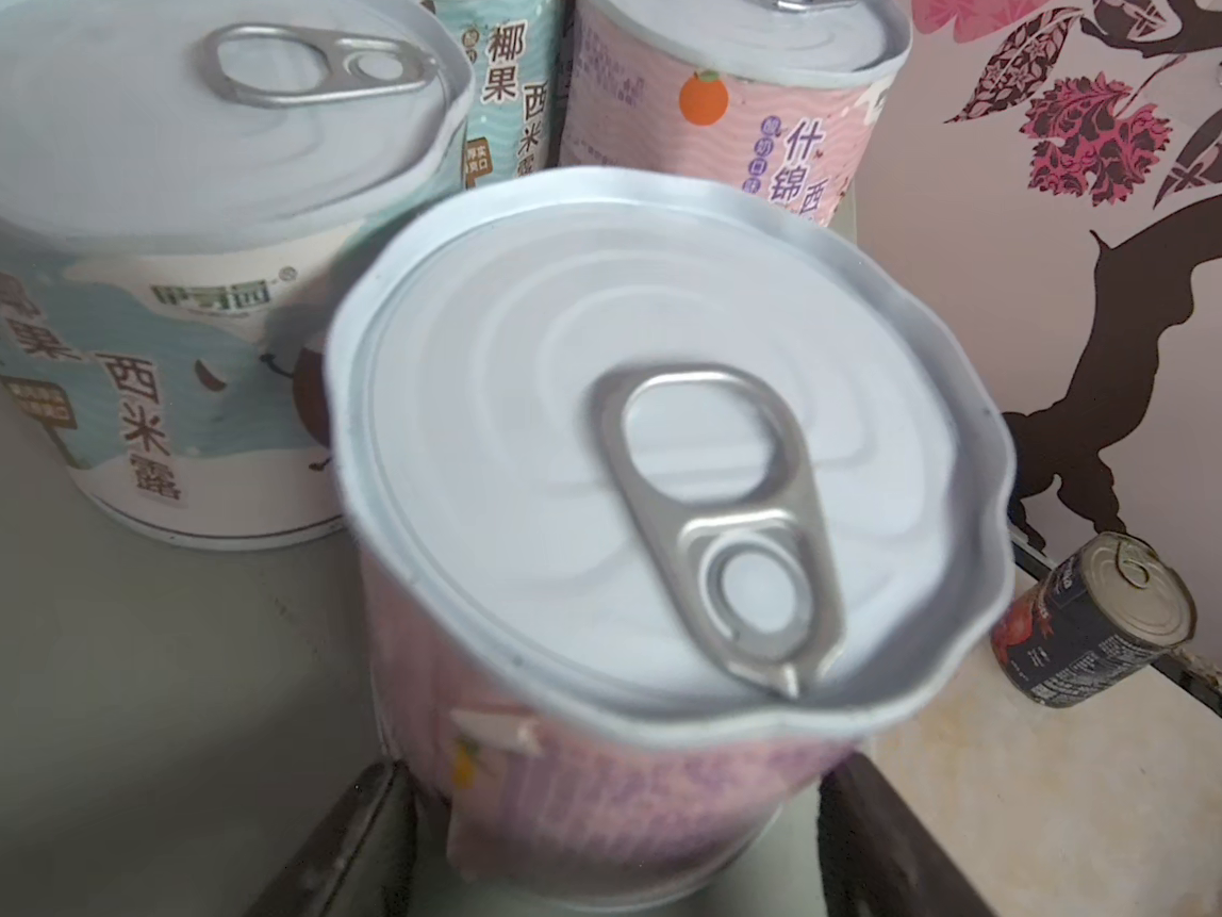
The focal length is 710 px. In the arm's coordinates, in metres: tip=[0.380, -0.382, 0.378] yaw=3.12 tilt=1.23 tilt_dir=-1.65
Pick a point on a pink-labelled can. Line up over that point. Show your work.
Pink-labelled can: at (628, 469)
Going straight down, the gripper lands at: (604, 804)
Gap right in the picture: about -0.004 m
Gap up in the picture: about 0.016 m
Picture right, in the arm's axes = (cos(yaw), sin(yaw)) = (cos(3.12), sin(3.12)) = (-1.000, 0.022)
Picture up, in the arm's axes = (-sin(yaw), cos(yaw)) = (-0.022, -1.000)
Move = gap right * picture right + gap up * picture up = -0.004 * (-1.000, 0.022) + 0.016 * (-0.022, -1.000) = (0.004, -0.016) m
Goal = tip + move = (0.380, -0.382) + (0.004, -0.016) = (0.384, -0.398) m
Length of the move = sqrt(0.004^2 + (-0.016)^2) = 0.016 m
Lined up before the move (within 0.02 m)? 0.016 < 0.02, so yes
